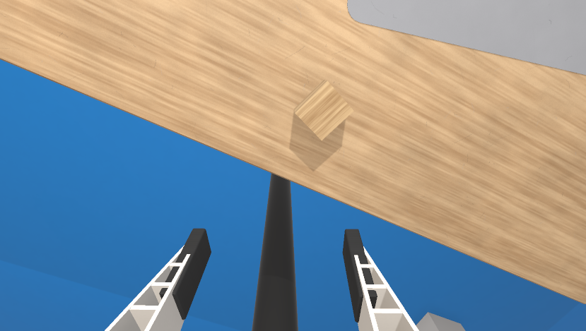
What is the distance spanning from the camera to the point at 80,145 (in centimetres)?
118.5

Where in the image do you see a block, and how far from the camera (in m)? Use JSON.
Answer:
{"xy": [323, 109], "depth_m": 0.229}

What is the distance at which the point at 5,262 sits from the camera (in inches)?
55.32

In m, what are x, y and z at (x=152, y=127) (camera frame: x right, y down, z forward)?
(-0.637, -0.173, 1.167)

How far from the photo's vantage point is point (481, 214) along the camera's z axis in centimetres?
30.4

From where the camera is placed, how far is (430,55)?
0.240 metres

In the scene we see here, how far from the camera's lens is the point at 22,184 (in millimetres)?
1246

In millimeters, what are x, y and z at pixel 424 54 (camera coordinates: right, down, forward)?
(121, -102, 239)

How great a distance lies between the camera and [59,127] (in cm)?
115.4

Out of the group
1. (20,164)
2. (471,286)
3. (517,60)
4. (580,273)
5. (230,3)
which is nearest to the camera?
(230,3)

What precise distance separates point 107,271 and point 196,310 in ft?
1.821

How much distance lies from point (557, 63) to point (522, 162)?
0.100m

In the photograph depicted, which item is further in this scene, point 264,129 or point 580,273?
point 580,273

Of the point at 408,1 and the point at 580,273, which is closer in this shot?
the point at 408,1

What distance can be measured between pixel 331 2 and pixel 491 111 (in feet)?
0.626

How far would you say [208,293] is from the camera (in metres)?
1.532

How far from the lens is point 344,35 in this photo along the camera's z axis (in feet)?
0.759

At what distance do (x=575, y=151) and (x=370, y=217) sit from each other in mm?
1138
